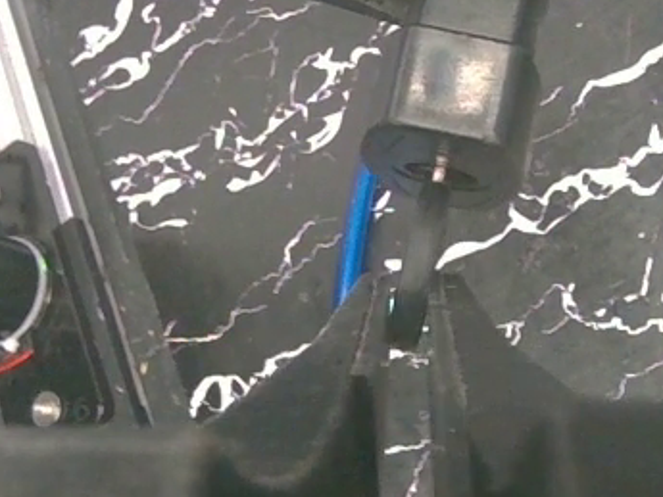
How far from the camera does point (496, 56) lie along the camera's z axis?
124 mm

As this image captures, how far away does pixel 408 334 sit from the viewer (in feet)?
0.464

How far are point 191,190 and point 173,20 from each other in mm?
115

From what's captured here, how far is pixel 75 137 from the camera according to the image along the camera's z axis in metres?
0.541

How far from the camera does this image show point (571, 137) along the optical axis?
38.2 cm

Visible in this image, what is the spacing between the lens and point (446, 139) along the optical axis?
12.6 centimetres

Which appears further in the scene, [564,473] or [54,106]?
[54,106]

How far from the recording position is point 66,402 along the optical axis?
1.621ft

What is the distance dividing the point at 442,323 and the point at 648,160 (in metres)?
0.282

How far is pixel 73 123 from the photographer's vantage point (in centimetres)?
54.6

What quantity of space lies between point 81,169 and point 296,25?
16.6 centimetres

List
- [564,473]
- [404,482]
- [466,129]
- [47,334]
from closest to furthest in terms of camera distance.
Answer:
[564,473] → [466,129] → [404,482] → [47,334]

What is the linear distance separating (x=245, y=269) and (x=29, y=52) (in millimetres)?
247

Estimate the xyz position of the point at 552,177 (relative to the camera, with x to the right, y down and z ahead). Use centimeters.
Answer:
(10.5, -3.3, 38.4)

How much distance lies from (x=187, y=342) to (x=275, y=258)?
0.069m

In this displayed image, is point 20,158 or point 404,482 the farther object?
point 20,158

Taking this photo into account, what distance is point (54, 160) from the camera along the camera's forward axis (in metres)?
0.545

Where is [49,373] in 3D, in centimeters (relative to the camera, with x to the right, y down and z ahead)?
(-16.0, 7.1, 50.4)

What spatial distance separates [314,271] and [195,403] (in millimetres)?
96

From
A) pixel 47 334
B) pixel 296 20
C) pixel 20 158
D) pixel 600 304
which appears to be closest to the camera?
pixel 600 304

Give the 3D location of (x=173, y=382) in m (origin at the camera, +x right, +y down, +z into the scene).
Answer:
(-0.083, 0.071, 0.466)

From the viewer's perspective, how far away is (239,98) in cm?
48.3

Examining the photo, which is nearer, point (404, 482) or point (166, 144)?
point (404, 482)
